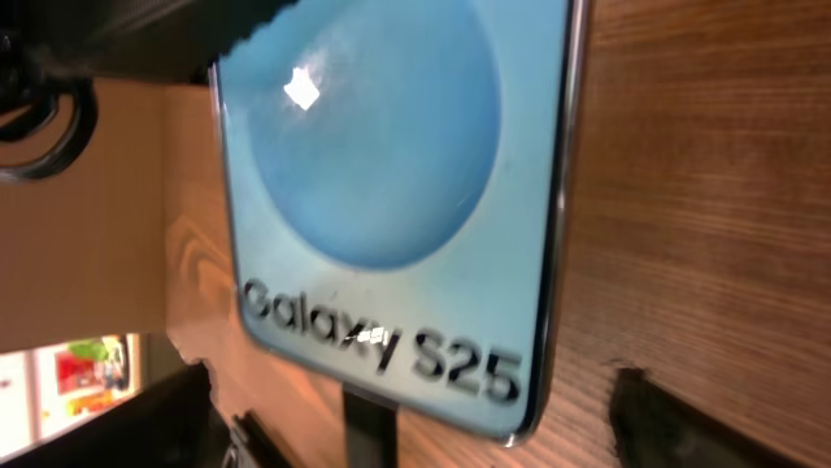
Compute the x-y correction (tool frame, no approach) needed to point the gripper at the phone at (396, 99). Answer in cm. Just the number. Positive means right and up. (-0.2, 6.3)
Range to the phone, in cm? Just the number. 6.4
